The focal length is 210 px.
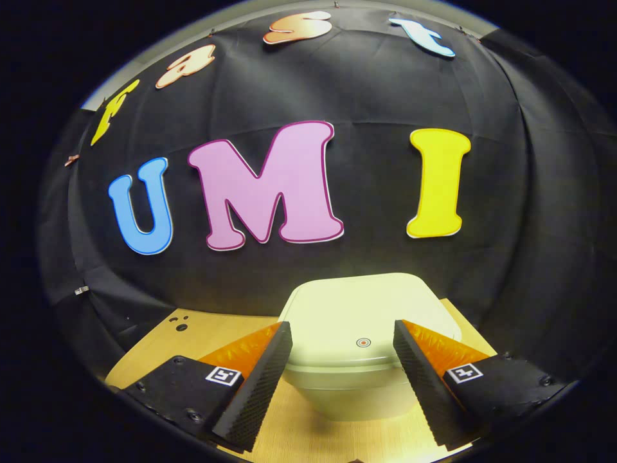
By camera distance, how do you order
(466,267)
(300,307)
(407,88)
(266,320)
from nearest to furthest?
1. (300,307)
2. (407,88)
3. (466,267)
4. (266,320)

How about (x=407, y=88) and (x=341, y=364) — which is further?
(x=407, y=88)

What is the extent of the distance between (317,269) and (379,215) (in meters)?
0.212

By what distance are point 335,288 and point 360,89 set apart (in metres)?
0.455

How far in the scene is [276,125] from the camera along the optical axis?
0.384m

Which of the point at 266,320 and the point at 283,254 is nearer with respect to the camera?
the point at 283,254

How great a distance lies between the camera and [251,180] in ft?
1.409

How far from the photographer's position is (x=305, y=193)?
42.9 cm

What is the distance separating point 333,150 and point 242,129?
212mm

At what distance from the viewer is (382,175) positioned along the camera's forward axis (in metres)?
0.397

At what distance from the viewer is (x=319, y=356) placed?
0.513 ft

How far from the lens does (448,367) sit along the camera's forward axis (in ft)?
0.198

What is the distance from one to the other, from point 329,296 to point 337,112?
15.58 inches

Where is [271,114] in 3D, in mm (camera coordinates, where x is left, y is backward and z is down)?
(91, -376, -286)

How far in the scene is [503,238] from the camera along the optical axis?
1.266ft

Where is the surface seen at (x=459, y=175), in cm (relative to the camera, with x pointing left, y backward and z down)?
(-33.8, -36.0, -15.2)

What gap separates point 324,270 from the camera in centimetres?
50.2

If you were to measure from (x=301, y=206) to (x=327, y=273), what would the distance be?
20.3 cm

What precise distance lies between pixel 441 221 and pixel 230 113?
57.4 centimetres

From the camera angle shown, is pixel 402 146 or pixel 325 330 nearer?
pixel 325 330

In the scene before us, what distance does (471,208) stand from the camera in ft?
1.255

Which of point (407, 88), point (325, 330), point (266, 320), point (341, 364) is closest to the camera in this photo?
point (341, 364)

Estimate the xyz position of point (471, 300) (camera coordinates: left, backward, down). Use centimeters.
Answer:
(-52.3, -47.9, 25.8)
